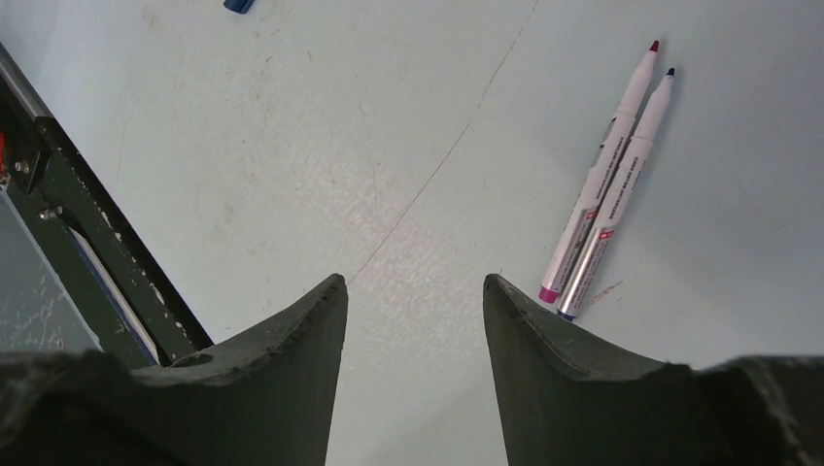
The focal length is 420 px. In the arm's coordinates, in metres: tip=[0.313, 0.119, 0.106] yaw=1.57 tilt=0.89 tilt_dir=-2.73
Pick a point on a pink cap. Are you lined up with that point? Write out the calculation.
Pink cap: pixel (547, 295)
Going straight down, the gripper lands at: (494, 249)
Offset right in the picture ≈ 0.031 m
Offset up in the picture ≈ -0.021 m
Picture right, in the arm's axes = (cos(yaw), sin(yaw)) = (cos(1.57), sin(1.57)) = (0.001, 1.000)
Picture up, in the arm's axes = (-sin(yaw), cos(yaw)) = (-1.000, 0.001)
Move = offset right × picture right + offset up × picture up = 0.031 × (0.001, 1.000) + (-0.021) × (-1.000, 0.001) = (0.021, 0.031) m
Goal = tip + move = (0.313, 0.119) + (0.021, 0.031) = (0.334, 0.150) m
Length of the move = √(0.021² + 0.031²) = 0.037 m
Lined up (within 0.02 m)? 0.037 ≥ 0.02, so no
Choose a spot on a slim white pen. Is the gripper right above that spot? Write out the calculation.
Slim white pen: pixel (634, 160)
Going straight down, the gripper lands at: (494, 249)
Offset right in the picture ≈ 0.069 m
Offset up in the picture ≈ 0.047 m
Picture right, in the arm's axes = (cos(yaw), sin(yaw)) = (cos(1.57), sin(1.57)) = (0.001, 1.000)
Picture up, in the arm's axes = (-sin(yaw), cos(yaw)) = (-1.000, 0.001)
Move = offset right × picture right + offset up × picture up = 0.069 × (0.001, 1.000) + 0.047 × (-1.000, 0.001) = (-0.047, 0.069) m
Goal = tip + move = (0.313, 0.119) + (-0.047, 0.069) = (0.266, 0.188) m
Length of the move = √((-0.047)² + 0.069²) = 0.083 m
Lined up (within 0.02 m)? 0.083 ≥ 0.02, so no
